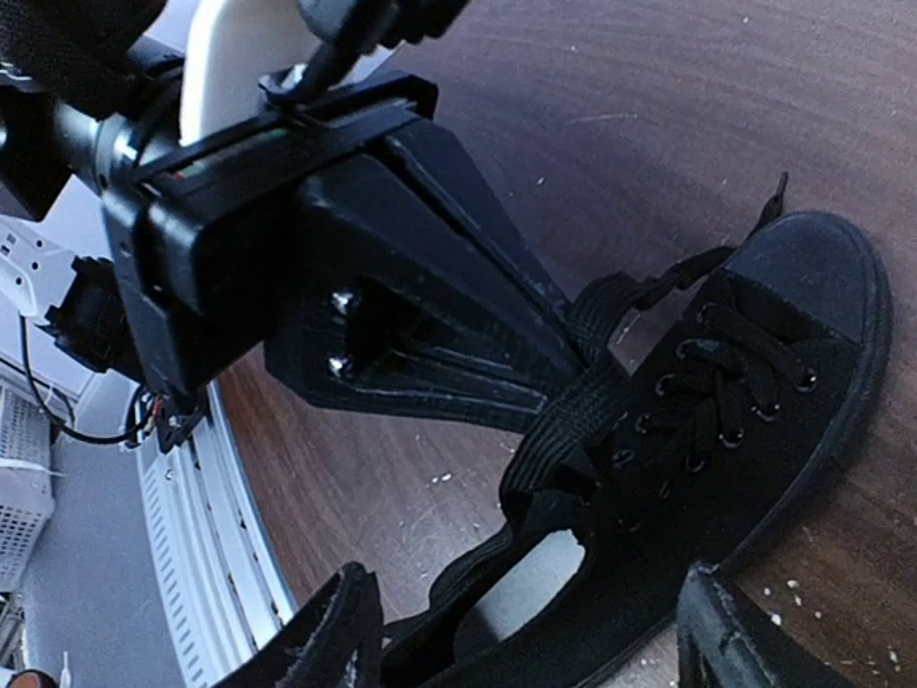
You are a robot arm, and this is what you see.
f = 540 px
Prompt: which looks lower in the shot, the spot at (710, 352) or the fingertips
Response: The fingertips are lower in the shot.

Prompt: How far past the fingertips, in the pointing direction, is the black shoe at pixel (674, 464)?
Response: The axial distance from the jaws to the black shoe at pixel (674, 464) is 6.9 cm.

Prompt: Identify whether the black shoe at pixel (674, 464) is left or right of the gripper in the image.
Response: To grasp the black shoe at pixel (674, 464), the jaws have to slide right.

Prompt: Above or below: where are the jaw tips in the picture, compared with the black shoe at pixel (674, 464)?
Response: In the picture, the jaw tips are below the black shoe at pixel (674, 464).

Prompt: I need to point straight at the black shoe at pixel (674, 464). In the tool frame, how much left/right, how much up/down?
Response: Aligning the claw with the black shoe at pixel (674, 464) in the gripper's own frame takes 4.9 cm right and 2.8 cm down.

